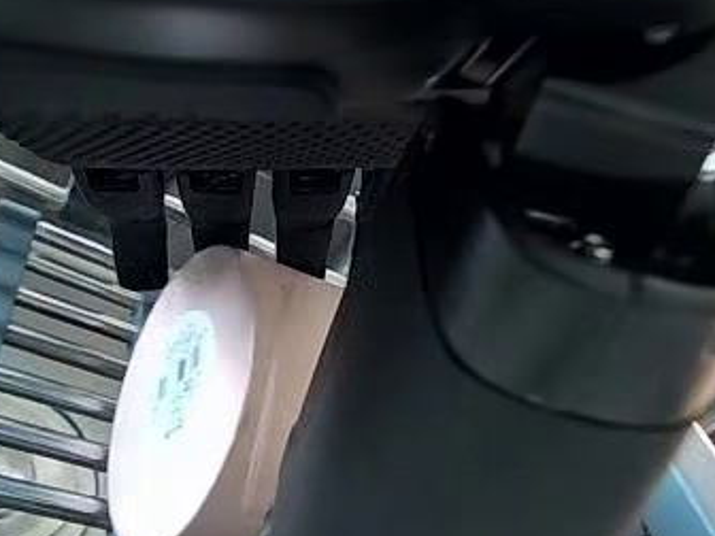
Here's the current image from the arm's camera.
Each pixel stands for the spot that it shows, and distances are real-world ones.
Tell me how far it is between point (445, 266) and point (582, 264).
0.4 inches
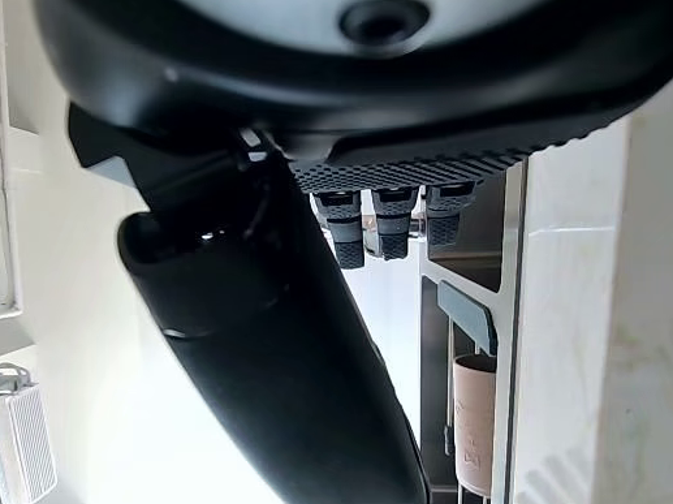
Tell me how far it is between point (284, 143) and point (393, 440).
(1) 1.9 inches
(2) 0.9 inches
1
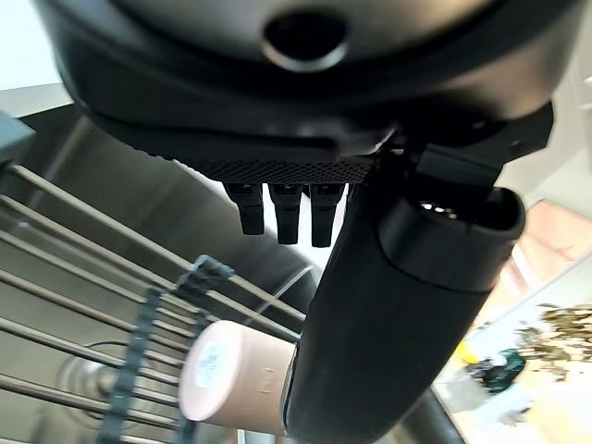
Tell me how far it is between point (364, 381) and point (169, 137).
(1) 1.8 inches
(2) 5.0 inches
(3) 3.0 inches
3
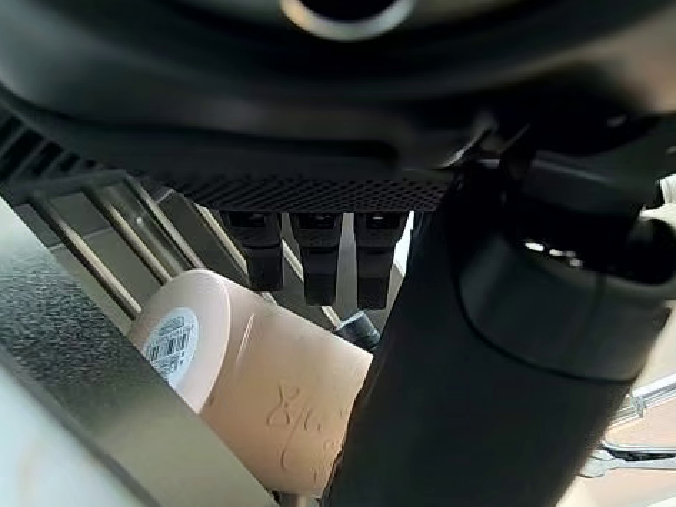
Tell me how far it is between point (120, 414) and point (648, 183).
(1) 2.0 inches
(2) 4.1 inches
2
